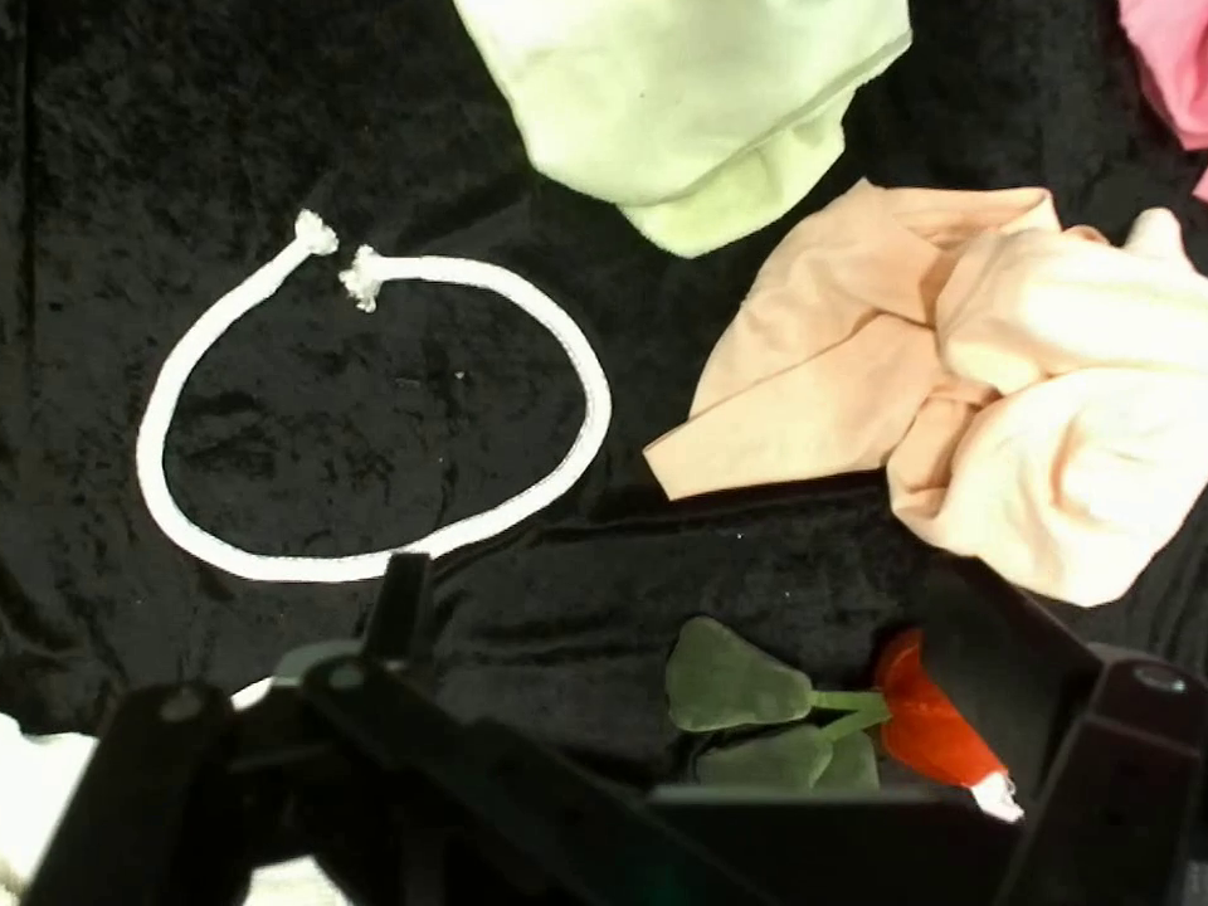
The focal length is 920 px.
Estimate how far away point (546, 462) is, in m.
0.526
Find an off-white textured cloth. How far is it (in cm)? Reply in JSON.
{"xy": [999, 356], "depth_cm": 46.4}
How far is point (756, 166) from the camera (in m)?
0.482
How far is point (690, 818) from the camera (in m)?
0.094
